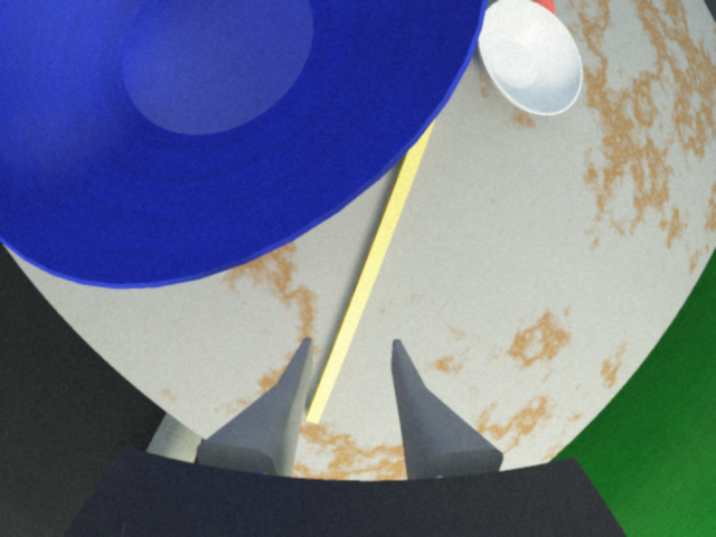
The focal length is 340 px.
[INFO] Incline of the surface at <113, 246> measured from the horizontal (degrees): 69
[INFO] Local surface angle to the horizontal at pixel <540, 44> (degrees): 40
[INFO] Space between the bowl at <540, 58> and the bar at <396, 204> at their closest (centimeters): 3.7
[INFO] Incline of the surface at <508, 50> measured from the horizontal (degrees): 0
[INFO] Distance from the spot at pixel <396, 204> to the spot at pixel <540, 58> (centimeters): 15.2
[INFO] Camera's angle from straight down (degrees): 16
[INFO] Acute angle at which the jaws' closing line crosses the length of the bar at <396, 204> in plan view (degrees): 71
